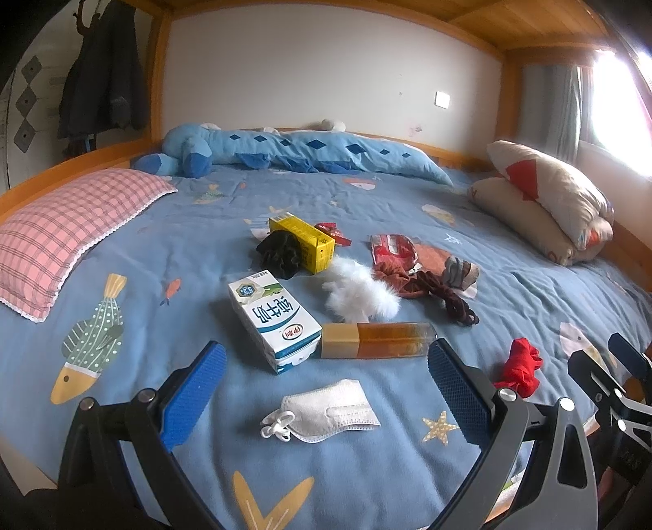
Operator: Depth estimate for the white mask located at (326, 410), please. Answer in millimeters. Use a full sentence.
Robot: The depth of the white mask located at (326, 410) is 166 millimeters.
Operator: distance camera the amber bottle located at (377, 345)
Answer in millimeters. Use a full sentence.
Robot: The distance from the camera to the amber bottle located at (377, 345) is 233 millimeters.
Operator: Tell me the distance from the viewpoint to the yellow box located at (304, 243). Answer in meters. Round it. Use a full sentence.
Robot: From the lens, the yellow box located at (304, 243) is about 0.36 meters away.
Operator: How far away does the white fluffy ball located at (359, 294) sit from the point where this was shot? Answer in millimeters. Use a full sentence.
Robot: Looking through the camera, the white fluffy ball located at (359, 294) is about 277 millimeters away.
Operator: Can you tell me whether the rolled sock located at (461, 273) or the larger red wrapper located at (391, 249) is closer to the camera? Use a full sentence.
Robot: Of the rolled sock located at (461, 273) and the larger red wrapper located at (391, 249), the one in front from the camera's view is the rolled sock.
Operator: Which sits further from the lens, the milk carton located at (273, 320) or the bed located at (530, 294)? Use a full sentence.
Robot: Between the bed located at (530, 294) and the milk carton located at (273, 320), the object deeper in the scene is the bed.
